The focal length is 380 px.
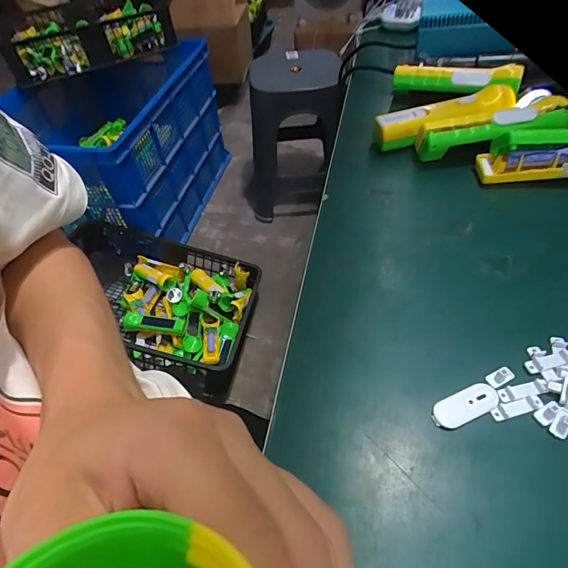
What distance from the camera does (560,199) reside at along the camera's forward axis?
41.6 centimetres

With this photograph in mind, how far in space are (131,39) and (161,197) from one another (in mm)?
555

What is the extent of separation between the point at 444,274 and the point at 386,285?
2.17 inches

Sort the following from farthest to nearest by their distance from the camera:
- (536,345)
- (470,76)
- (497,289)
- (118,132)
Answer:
(118,132) > (470,76) > (497,289) > (536,345)

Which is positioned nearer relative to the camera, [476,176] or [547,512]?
[547,512]

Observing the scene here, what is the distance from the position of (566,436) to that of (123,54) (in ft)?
5.260

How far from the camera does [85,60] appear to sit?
4.322 feet

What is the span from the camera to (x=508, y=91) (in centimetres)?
47.5

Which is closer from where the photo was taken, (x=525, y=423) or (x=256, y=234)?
(x=525, y=423)

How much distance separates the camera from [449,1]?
2.307 ft

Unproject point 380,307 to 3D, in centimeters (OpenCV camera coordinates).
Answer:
(8.6, 2.1, 34.1)

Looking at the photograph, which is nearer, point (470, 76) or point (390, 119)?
point (390, 119)

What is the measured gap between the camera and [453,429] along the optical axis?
26.5 centimetres

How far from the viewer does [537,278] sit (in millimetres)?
347

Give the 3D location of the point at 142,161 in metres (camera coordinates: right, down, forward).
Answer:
(-0.460, -0.398, 1.253)

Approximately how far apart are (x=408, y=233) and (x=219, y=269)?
89.8cm

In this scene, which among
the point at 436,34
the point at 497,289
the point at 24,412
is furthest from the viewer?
the point at 436,34

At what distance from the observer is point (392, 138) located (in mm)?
480

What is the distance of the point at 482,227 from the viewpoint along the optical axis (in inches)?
15.42

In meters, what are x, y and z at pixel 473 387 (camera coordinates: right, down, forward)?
(0.138, 0.075, 0.280)

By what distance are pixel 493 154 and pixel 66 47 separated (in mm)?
1475

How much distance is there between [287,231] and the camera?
4.904 ft

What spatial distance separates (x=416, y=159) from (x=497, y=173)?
0.096m
